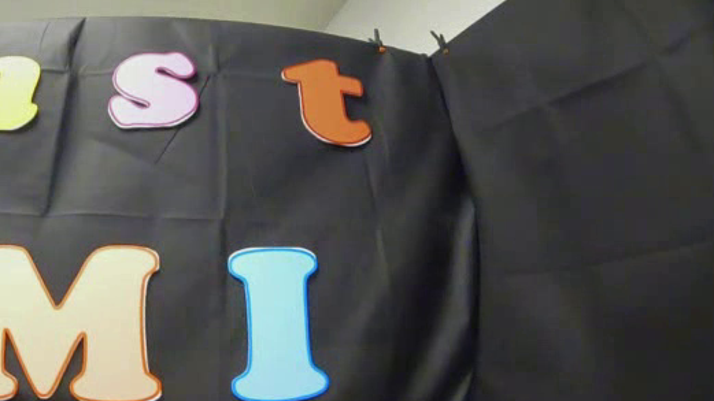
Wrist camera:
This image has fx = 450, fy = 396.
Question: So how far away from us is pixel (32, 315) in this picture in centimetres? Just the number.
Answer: 53.3

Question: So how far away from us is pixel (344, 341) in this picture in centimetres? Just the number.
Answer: 79.2

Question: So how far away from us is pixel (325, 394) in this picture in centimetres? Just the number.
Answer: 73.6

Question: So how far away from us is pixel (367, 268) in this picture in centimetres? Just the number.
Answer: 87.8

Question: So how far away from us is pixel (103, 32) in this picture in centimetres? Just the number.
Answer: 83.5

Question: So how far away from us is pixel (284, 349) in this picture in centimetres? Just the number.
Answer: 72.9

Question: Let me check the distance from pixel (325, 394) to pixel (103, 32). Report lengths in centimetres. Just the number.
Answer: 100.6

